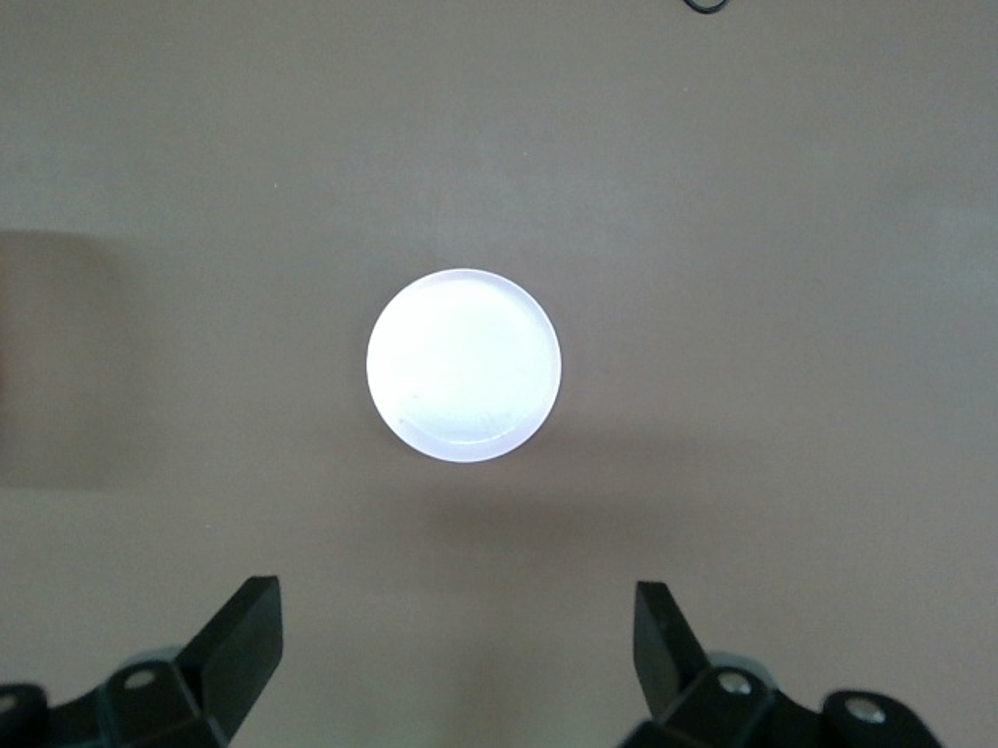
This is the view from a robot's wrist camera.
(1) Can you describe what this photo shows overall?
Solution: A round white disc lies on a plain greyish-beige surface, with soft shadows around it. Two black gripper fingers reach in from the bottom corners, and a bit of a thin dark loop shows at the top edge.
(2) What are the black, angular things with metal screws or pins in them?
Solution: They are the fingers of a gripper.
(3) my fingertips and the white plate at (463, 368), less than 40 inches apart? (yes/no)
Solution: Yes.
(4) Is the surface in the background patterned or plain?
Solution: Plain, with soft shadows
